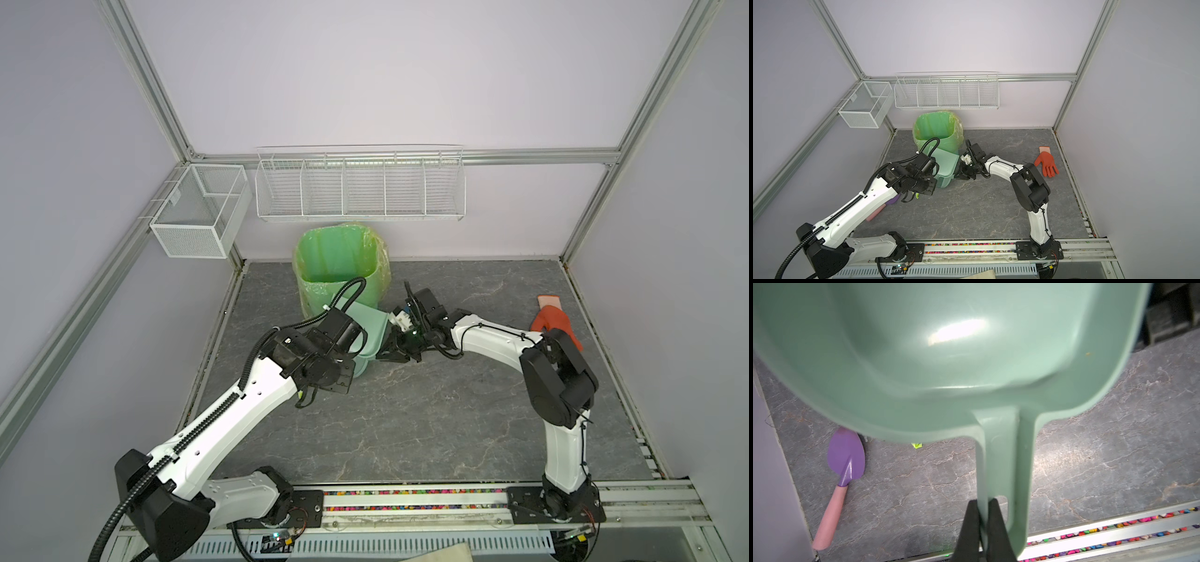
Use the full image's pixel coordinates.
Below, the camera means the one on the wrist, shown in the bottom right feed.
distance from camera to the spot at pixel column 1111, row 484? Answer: 26.9 cm
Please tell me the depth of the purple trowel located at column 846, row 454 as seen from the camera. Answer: 28.0 cm
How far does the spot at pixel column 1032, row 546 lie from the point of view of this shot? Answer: 29.0 cm
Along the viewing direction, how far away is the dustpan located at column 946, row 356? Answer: 7.1 cm
